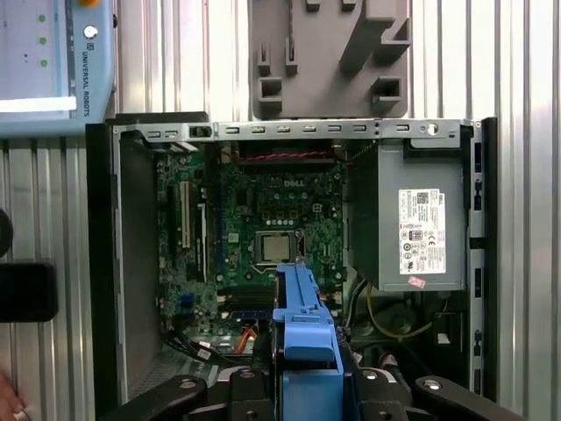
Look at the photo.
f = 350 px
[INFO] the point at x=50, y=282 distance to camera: 46.7 centimeters
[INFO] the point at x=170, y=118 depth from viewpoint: 31.7 centimeters
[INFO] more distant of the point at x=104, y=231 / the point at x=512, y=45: The point at x=512, y=45
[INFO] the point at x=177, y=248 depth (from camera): 45.8 centimeters
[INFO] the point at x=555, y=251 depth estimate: 47.2 centimeters
